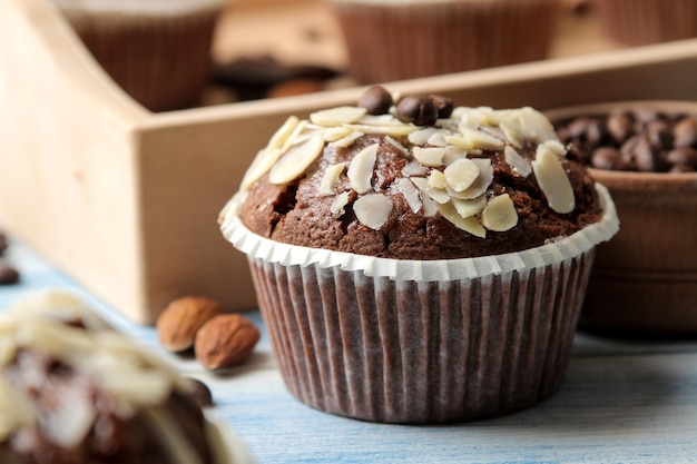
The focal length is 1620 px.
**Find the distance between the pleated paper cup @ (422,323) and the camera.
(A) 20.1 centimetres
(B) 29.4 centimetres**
(B) 29.4 centimetres

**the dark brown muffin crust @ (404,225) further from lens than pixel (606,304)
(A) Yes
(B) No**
(B) No

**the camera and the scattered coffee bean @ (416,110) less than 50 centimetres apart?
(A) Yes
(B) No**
(A) Yes

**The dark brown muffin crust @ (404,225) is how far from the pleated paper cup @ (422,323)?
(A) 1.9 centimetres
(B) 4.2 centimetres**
(A) 1.9 centimetres

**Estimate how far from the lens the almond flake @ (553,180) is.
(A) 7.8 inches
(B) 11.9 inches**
(B) 11.9 inches

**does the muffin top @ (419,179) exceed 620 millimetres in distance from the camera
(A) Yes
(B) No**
(B) No

